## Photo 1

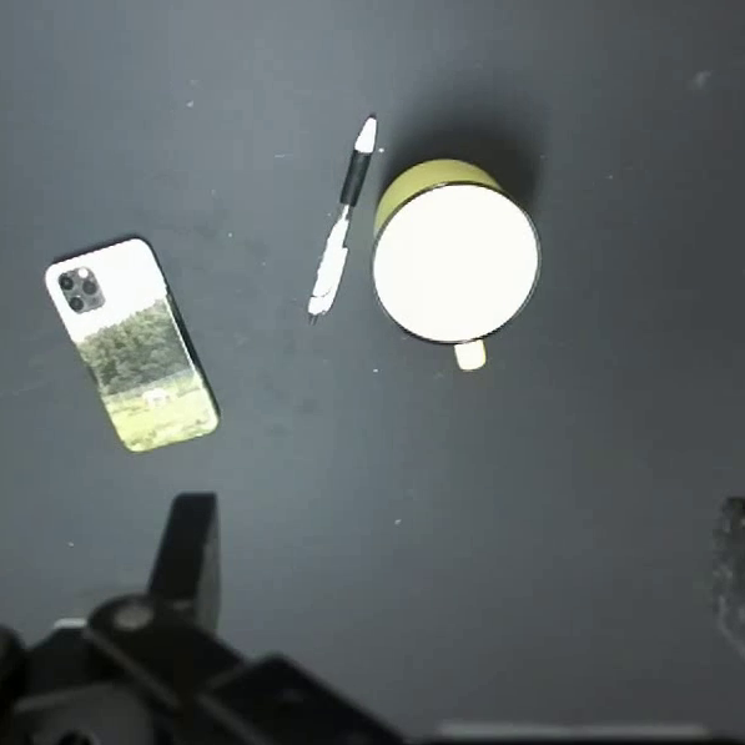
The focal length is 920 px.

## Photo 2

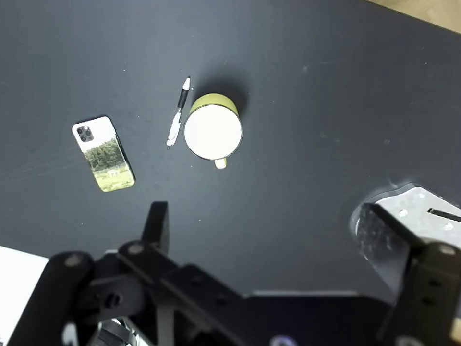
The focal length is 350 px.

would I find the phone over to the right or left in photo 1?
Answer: left
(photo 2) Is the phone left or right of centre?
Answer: left
